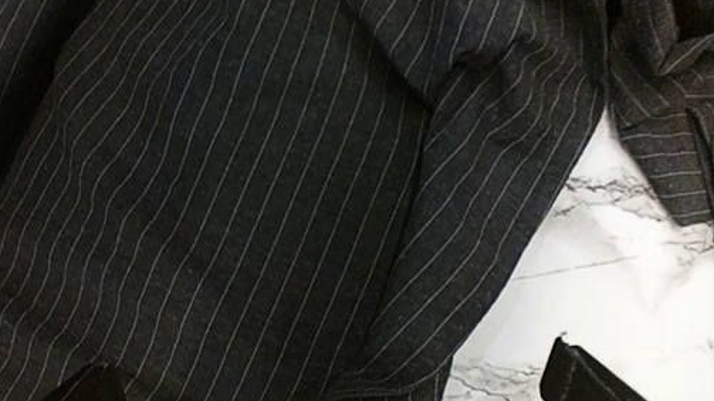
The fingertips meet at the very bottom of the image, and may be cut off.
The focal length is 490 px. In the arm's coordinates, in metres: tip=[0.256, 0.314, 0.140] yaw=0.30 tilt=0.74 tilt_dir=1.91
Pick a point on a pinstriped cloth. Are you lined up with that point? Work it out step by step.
Pinstriped cloth: pixel (250, 139)
Where the gripper would land if lowered vertically: (332, 338)
Offset right in the picture ≈ -0.038 m
Offset up in the picture ≈ 0.094 m
Picture right, in the arm's axes = (cos(yaw), sin(yaw)) = (cos(0.30), sin(0.30)) = (0.955, 0.296)
Picture up, in the arm's axes = (-sin(yaw), cos(yaw)) = (-0.296, 0.955)
Move = offset right · picture right + offset up · picture up = -0.038 · (0.955, 0.296) + 0.094 · (-0.296, 0.955) = (-0.064, 0.079) m
Target = tip + move = (0.256, 0.314) + (-0.064, 0.079) = (0.192, 0.393) m
Length of the move = √((-0.064)² + 0.079²) = 0.102 m
Lined up (within 0.02 m)? 0.102 ≥ 0.02, so no
